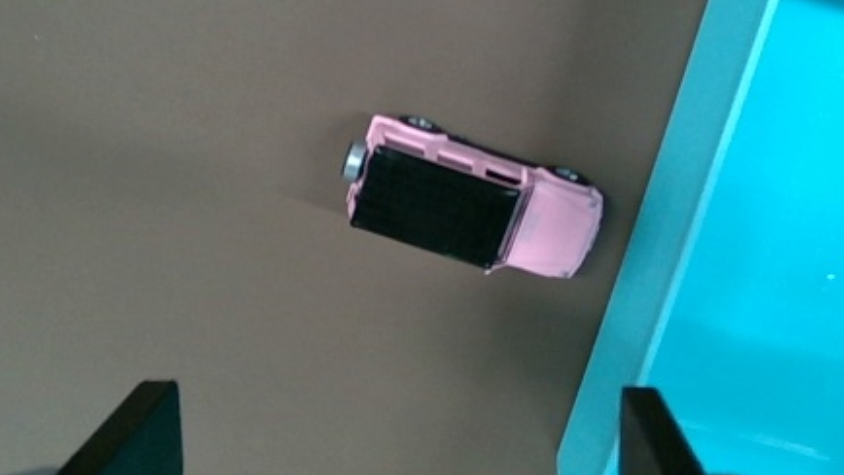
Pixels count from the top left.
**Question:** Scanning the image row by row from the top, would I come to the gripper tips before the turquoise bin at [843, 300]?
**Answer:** No.

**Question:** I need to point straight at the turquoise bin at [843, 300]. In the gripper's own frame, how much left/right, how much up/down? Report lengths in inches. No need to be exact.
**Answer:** Right 9 inches and down 2 inches.

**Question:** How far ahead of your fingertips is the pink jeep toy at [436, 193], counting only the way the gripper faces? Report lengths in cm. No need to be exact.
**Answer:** 18 centimeters.

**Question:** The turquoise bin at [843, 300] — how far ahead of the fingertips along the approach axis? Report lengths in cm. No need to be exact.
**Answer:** 23 centimeters.

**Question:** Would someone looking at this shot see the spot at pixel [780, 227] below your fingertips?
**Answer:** No.

